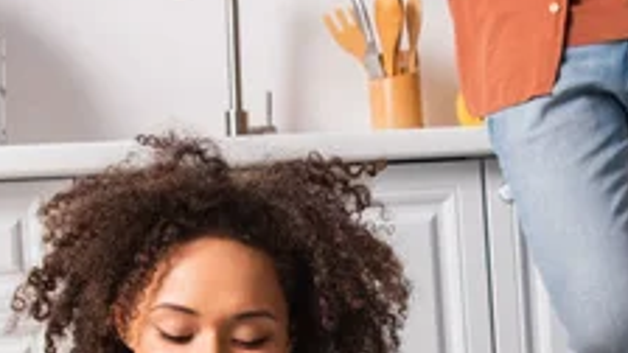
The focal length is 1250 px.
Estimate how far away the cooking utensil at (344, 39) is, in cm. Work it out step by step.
Edge pixels: (334, 9), (362, 66)
Real size ≈ 12.1 cm
Size in the image = √((362 - 334)² + (66 - 9)²) = 64 px
Distance from the camera = focal length · real size / size in the image = 1250 · 12.1 / 64 = 236.3 cm
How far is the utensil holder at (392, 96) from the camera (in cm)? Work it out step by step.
Edge pixels: (398, 71), (398, 130)
Real size ≈ 10.9 cm
Size in the image = 130 - 71 = 59 px
Distance from the camera = focal length · real size / size in the image = 1250 · 10.9 / 59 = 230.9 cm
